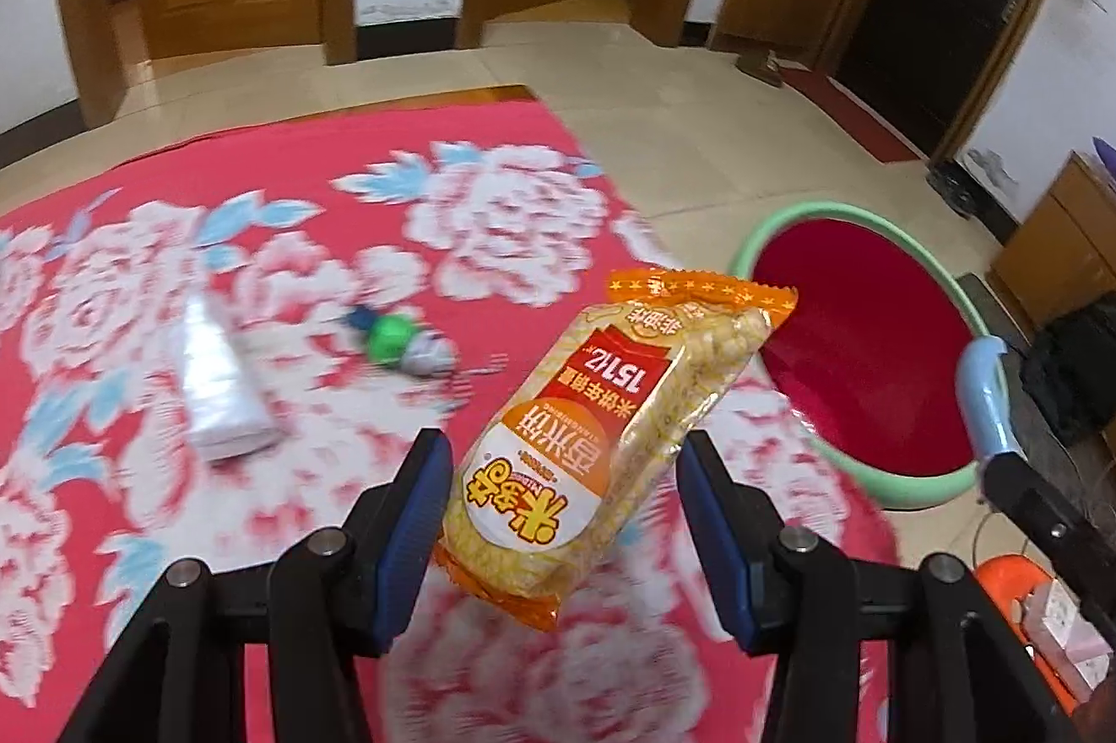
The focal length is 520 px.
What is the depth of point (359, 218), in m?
0.262
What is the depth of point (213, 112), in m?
1.195
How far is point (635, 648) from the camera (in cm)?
15.3
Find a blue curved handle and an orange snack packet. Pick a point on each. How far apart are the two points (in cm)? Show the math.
Blue curved handle: at (981, 390), depth ≈ 14.6 cm
Orange snack packet: at (568, 459), depth ≈ 10.5 cm
Difference across the image ≈ 15.3 cm
Depth difference = 14.6 − 10.5 = 4.1 cm
Distance = √(difference across the image² + depth difference²) = √(15.3² + 4.1²) = 15.8 cm
